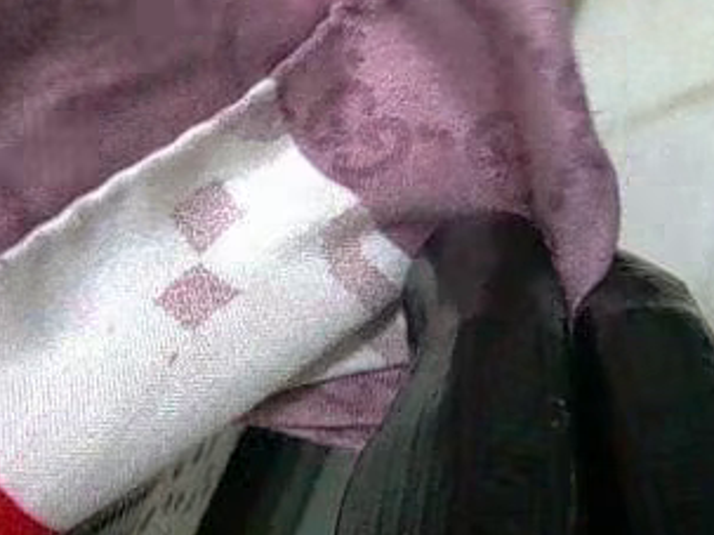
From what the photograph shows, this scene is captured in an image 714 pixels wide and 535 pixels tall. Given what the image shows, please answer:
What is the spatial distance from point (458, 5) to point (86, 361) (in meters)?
0.049

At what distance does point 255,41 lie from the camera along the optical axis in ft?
0.321

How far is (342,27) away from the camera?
94 millimetres

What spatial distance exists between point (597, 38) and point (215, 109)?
52.9 centimetres

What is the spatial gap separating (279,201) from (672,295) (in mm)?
42

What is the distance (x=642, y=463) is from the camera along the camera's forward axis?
0.062 m

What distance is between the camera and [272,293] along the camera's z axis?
99 millimetres

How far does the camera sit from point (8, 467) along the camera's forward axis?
0.097 meters

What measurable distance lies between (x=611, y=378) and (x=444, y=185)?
0.093ft

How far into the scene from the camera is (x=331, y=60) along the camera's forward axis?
95mm

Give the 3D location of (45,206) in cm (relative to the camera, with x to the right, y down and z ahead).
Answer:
(-3.1, -0.6, 10.0)

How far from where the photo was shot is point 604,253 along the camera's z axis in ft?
0.260

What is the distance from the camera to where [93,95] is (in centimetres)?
9.9

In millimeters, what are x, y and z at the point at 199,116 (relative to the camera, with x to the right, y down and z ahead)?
(-16, -16, 101)

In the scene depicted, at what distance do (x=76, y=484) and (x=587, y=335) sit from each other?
2.17 inches

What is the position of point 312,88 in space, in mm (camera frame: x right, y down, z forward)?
(-4, -18, 96)

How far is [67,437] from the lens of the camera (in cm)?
9.7
